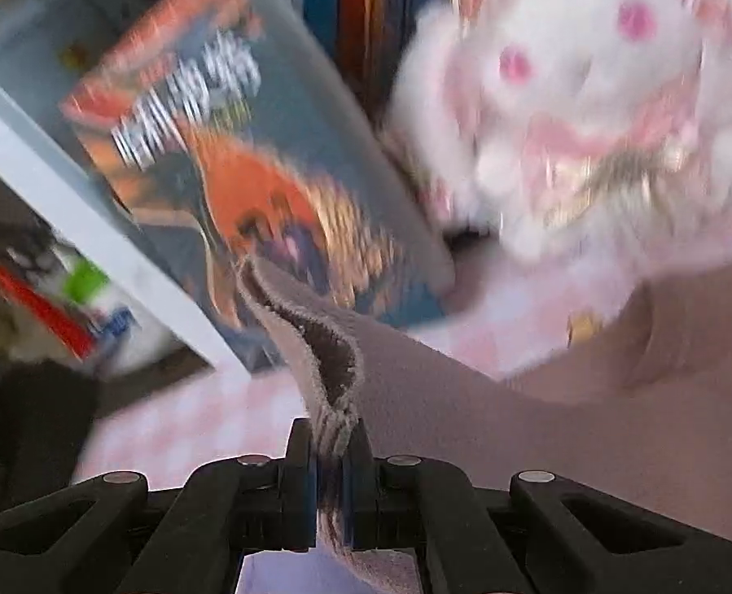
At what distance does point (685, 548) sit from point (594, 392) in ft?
0.656

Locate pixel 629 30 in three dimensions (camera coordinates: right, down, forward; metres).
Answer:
(0.114, -0.112, 0.224)

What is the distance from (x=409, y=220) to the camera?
33.3 cm

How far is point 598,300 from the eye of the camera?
0.296 m

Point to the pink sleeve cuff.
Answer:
[321,365]

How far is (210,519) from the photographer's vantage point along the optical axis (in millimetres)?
76

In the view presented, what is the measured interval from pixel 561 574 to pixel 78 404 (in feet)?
1.860

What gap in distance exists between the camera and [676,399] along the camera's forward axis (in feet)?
0.684

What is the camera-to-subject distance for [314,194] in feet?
1.058

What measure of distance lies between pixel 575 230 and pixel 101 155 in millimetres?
289

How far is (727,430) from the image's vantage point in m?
0.186

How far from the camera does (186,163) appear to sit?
340mm

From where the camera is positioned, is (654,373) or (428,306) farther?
(428,306)

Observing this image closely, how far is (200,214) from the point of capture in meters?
0.359

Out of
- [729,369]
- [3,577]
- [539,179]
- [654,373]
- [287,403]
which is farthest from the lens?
[287,403]

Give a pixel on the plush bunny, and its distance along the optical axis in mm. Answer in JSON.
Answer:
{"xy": [602, 89], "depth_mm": 244}

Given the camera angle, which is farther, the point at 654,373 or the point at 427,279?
the point at 427,279

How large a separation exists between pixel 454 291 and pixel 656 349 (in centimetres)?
14.4

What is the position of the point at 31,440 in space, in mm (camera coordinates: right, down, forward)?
(-301, 132, 481)
